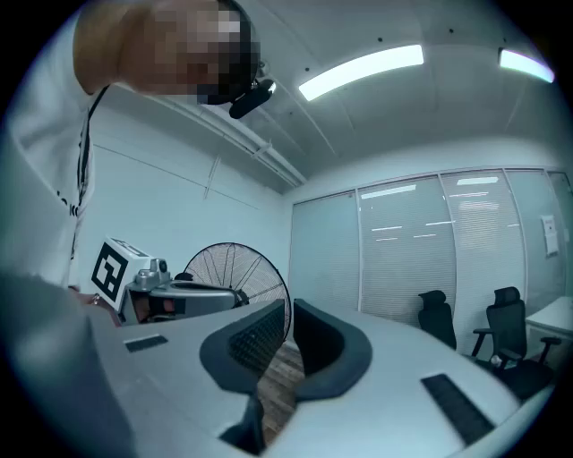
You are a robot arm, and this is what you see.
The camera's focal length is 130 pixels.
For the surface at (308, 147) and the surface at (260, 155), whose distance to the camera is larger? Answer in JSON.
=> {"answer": "surface at (308, 147)"}
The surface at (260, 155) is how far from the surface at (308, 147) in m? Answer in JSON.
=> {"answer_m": 1.22}
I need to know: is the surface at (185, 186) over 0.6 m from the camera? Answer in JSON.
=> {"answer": true}
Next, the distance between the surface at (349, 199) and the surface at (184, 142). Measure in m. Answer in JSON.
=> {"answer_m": 2.32}
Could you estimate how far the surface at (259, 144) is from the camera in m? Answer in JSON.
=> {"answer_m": 1.54}
